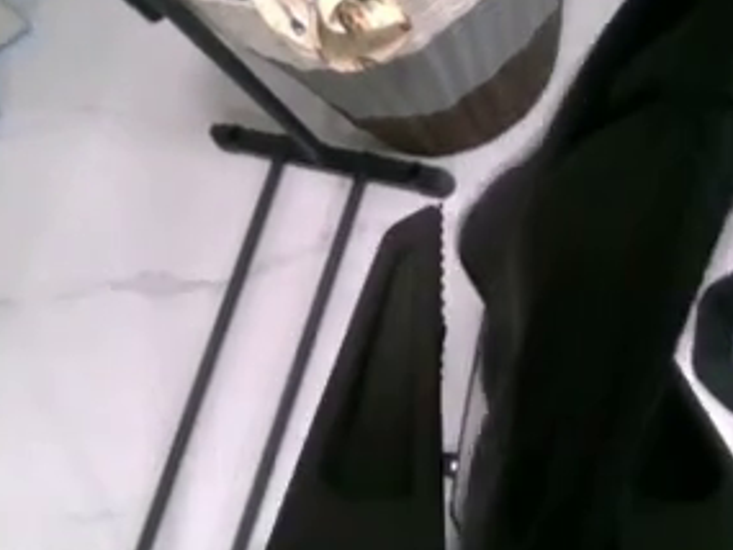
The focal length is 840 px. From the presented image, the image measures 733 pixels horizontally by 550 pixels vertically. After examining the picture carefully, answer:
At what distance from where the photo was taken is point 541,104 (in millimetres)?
1184

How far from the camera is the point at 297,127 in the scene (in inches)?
45.09

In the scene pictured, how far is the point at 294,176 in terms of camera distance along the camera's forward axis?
128.9 cm

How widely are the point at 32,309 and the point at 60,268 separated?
0.080 m

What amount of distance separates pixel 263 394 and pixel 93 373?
0.966ft

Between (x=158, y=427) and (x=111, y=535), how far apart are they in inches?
6.46

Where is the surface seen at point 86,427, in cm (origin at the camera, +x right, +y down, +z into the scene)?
(-42.2, 23.3, 128.9)

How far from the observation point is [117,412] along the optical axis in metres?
1.279

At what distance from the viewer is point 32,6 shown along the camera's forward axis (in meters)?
1.574

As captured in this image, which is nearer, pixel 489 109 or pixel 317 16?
pixel 317 16

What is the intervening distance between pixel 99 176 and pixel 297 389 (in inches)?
20.94

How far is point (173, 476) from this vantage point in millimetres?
1212

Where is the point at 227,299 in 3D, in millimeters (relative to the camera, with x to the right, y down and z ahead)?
(-205, 38, 1262)

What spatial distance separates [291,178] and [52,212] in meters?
0.436

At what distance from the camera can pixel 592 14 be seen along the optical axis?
1.190 metres

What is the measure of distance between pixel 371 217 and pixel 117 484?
540mm

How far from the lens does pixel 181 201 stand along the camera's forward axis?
4.422ft

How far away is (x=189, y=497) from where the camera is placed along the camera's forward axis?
119.9 cm

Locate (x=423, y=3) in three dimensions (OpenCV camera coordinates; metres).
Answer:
(0.059, -0.278, 0.854)
